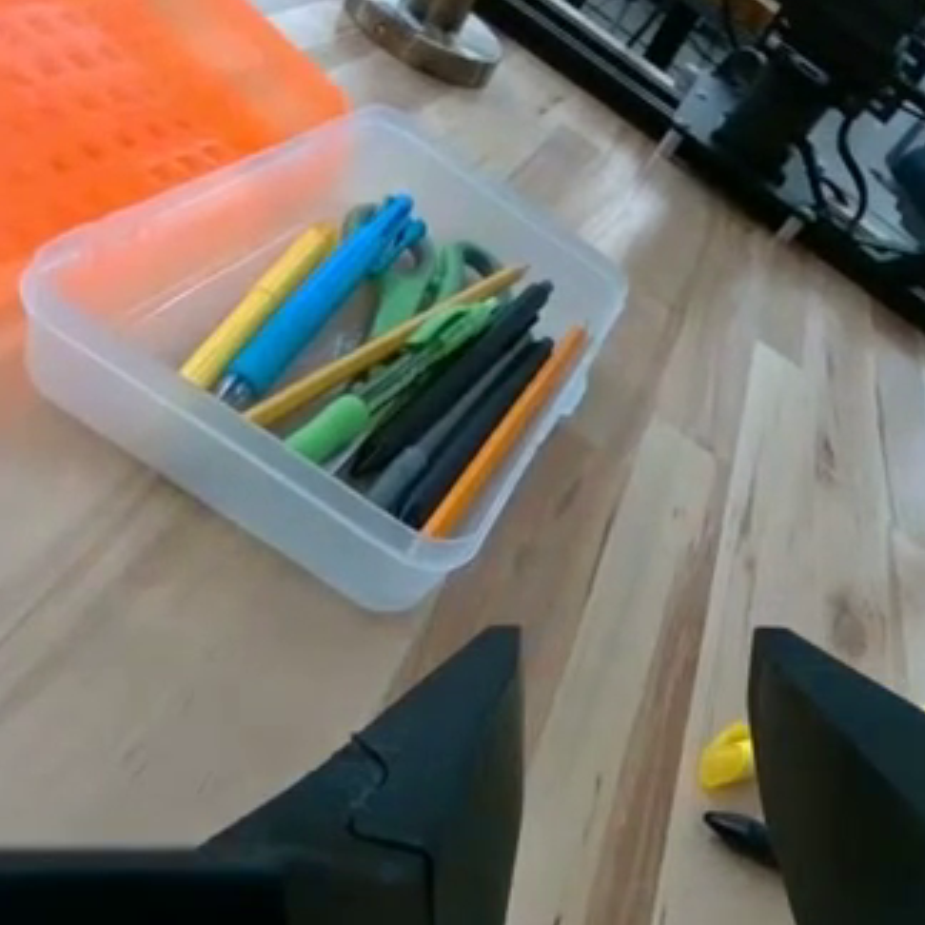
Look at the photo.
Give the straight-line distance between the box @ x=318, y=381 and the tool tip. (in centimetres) 20.5 cm
